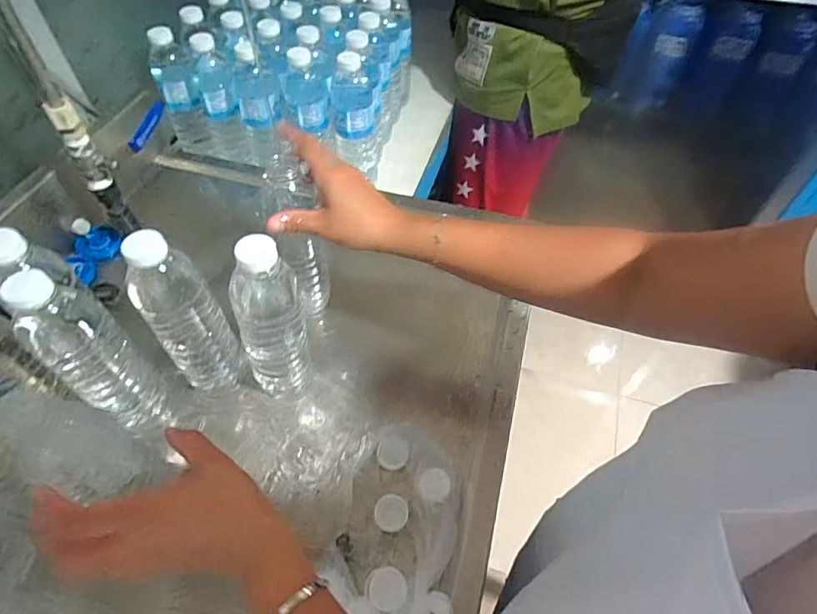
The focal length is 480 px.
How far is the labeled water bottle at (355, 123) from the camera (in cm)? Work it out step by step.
Edge pixels: (355, 51), (357, 169)
Actual size ≈ 17.5 cm
Size in the image = sqrt((357 - 355)^2 + (169 - 51)^2) = 118 px
Distance = focal length * actual size / size in the image = 480 * 17.5 / 118 = 71.2 cm
